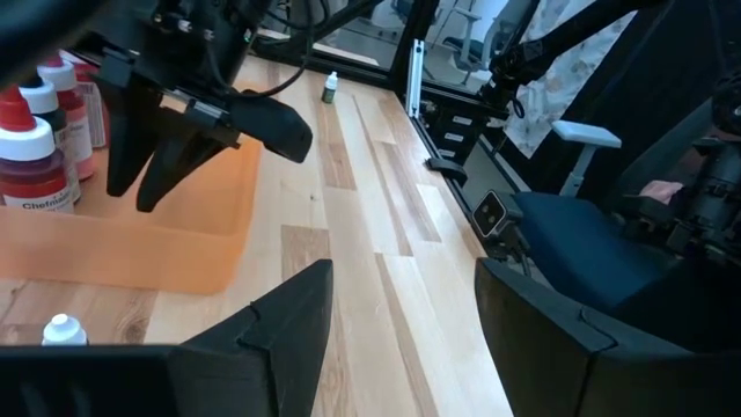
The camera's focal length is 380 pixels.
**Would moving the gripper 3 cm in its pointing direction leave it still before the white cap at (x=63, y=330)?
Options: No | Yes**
Yes

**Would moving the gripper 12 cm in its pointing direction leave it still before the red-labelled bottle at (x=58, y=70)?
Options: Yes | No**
Yes

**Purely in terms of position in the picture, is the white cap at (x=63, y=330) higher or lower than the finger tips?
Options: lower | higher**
lower

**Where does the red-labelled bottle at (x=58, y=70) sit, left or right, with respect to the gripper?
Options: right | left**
left

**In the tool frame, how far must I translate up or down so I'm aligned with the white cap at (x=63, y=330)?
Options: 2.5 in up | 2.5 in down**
2.5 in down

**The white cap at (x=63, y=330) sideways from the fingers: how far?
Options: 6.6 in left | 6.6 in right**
6.6 in left

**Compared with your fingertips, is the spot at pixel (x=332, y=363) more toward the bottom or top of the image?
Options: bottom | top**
bottom

